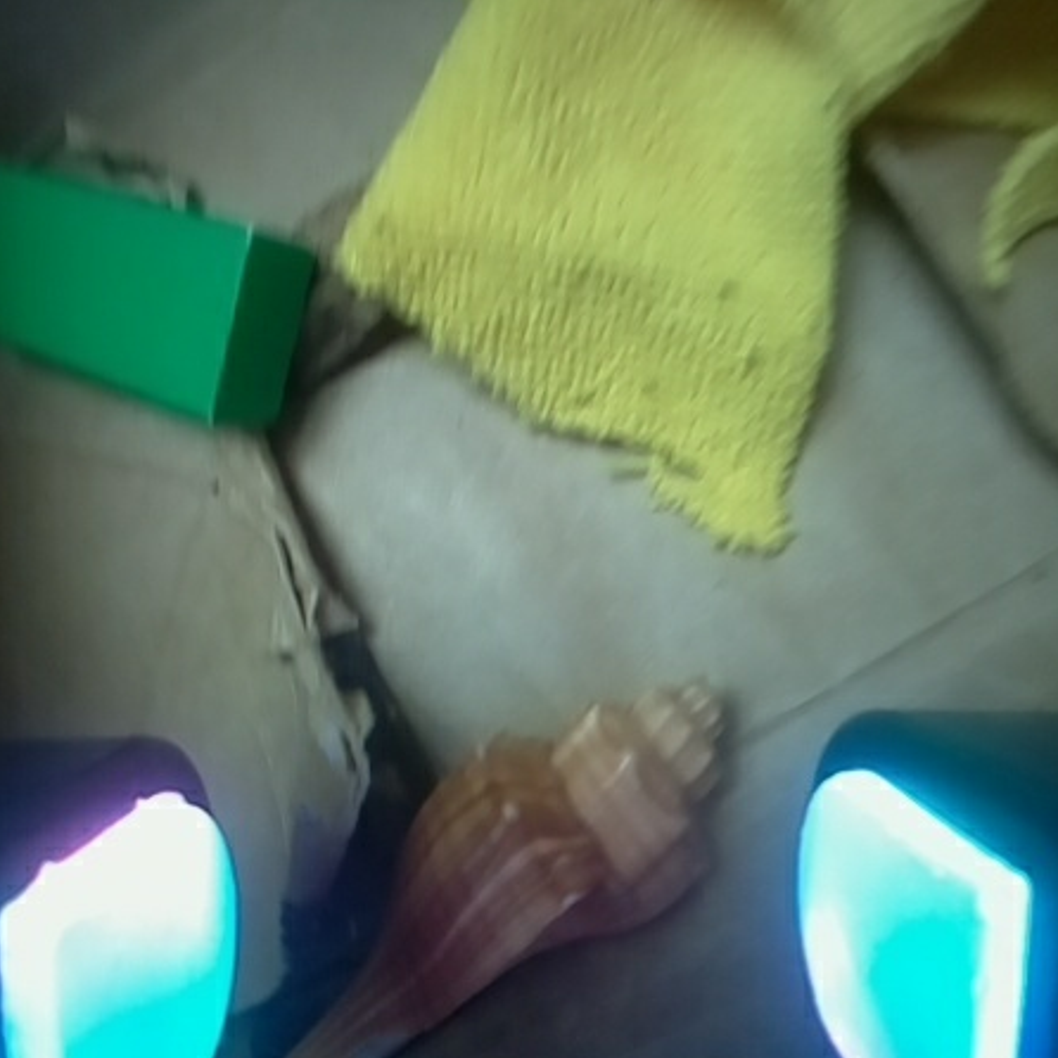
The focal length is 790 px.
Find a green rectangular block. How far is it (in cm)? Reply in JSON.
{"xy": [141, 288], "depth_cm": 11.8}
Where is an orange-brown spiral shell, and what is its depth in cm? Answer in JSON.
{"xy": [530, 862], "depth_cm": 9.0}
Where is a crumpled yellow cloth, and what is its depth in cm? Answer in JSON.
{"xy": [686, 224], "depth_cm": 10.6}
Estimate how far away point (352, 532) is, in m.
0.13
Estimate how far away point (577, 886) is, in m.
0.09
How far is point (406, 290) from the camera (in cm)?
11.3
